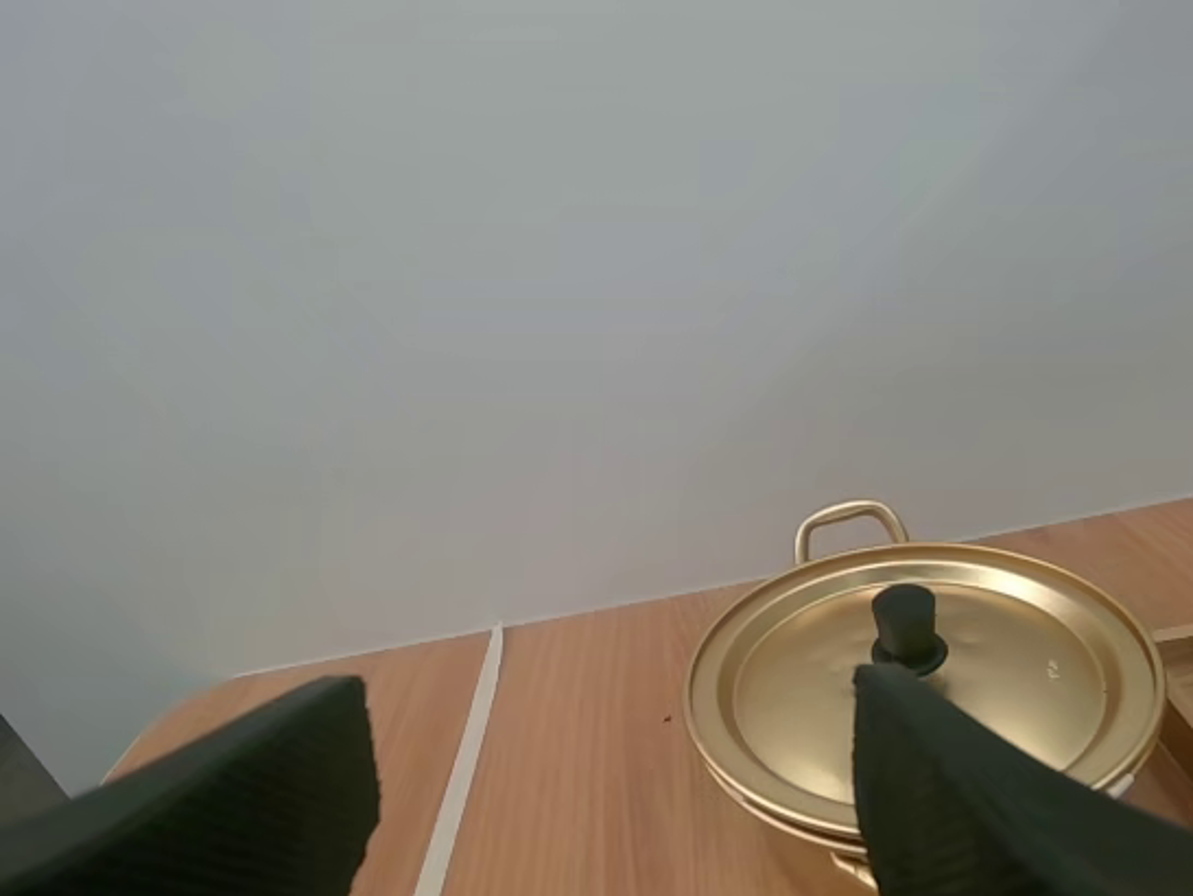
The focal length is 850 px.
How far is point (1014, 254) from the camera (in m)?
0.448
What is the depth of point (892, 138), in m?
0.418
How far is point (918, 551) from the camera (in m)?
0.385
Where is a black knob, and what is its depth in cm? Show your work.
Location: (901, 623)
Edge pixels: (877, 632), (936, 632)
Size in the image = 936 - 877 = 59 px
Actual size ≈ 2.1 cm
Depth = focal length · actual size / size in the image = 850 · 2.1 / 59 = 30.3 cm
